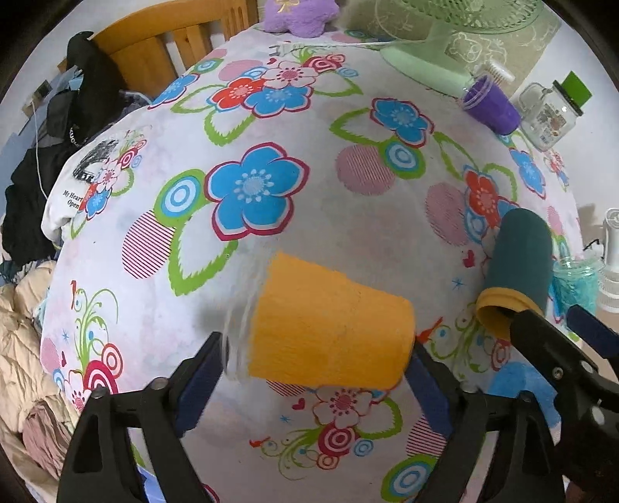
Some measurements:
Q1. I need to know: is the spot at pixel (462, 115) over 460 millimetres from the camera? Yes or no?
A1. No

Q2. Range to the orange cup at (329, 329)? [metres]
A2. 0.091 metres

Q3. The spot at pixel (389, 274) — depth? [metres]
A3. 0.170 metres

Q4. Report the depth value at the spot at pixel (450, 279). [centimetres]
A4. 17.1 centimetres

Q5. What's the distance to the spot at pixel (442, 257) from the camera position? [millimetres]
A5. 175 millimetres

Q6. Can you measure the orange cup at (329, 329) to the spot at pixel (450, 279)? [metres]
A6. 0.134 metres

